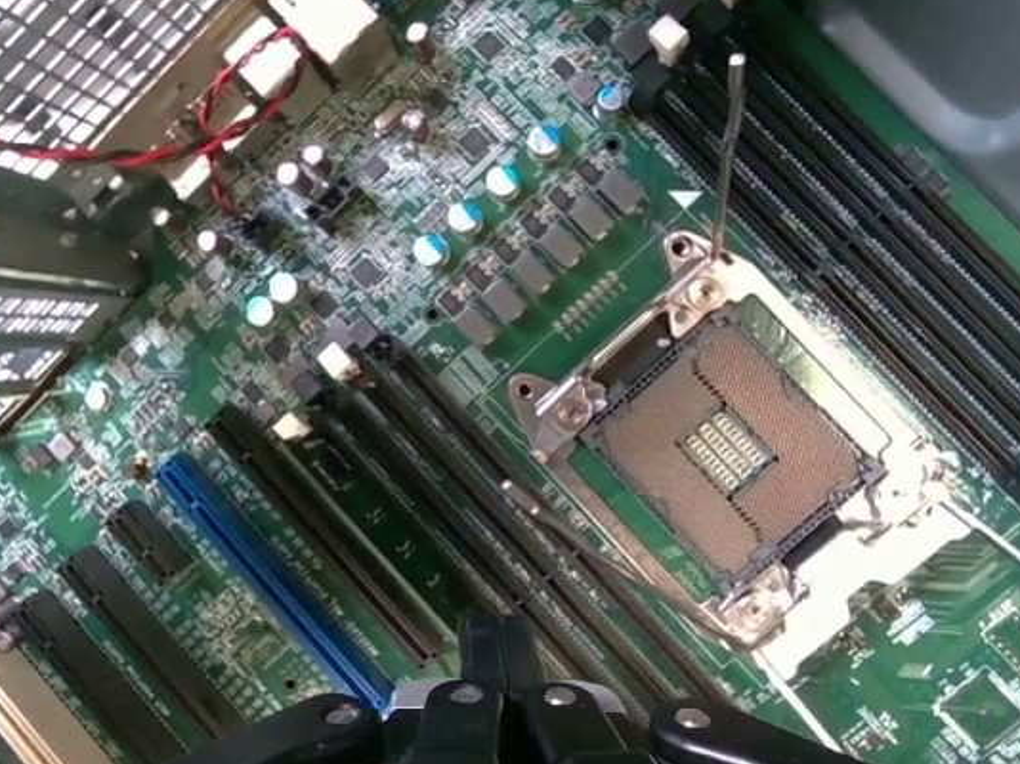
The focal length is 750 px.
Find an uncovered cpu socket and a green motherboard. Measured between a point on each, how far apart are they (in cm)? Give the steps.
Uncovered cpu socket: pixel (726, 413), depth ~ 19.8 cm
Green motherboard: pixel (929, 686), depth ~ 19.3 cm
Offset in the image plane ~ 8.8 cm
Depth offset = 19.8 - 19.3 = 0.5 cm
Distance = sqrt(offset in the image plane**2 + depth offset**2) = sqrt(8.8**2 + 0.5**2) = 8.8 cm
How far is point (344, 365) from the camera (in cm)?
19.2
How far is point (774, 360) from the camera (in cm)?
19.4
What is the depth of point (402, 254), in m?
0.209
